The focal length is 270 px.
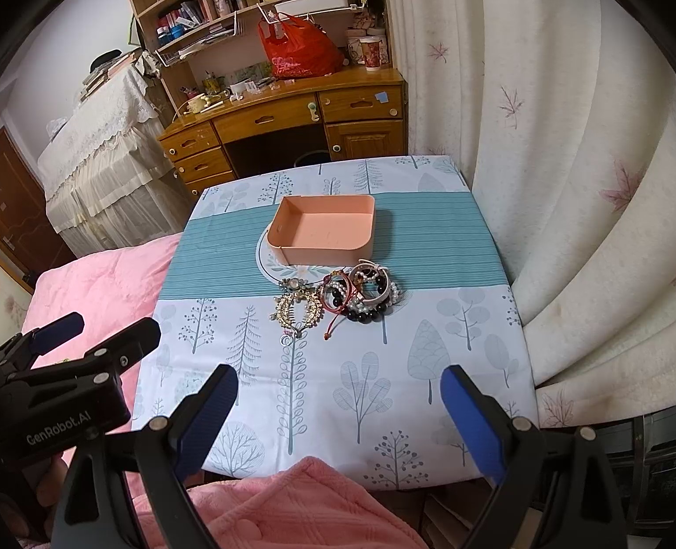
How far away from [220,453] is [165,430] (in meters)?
0.327

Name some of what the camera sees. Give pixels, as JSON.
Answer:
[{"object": "red cord", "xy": [329, 327]}]

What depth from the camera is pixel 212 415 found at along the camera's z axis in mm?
84

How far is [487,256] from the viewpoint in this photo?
408 mm

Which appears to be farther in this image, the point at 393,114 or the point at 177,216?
the point at 177,216

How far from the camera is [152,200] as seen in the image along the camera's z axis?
47.72 inches

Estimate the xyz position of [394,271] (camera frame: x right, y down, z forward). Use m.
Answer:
(0.090, -0.005, 0.420)

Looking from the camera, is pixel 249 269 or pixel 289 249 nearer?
pixel 289 249

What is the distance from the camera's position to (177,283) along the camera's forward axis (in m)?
0.488

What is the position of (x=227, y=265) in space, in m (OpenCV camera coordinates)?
(-0.215, -0.020, 0.490)

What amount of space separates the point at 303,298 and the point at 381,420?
0.218m

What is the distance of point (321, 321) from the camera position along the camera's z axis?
1.287ft

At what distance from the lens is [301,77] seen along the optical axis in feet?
3.262

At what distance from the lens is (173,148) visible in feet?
3.516

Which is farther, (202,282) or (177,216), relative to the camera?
(177,216)

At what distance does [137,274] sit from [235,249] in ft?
1.690

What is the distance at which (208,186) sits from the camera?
129.4 centimetres

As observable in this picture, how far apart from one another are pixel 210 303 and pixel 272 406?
225 millimetres
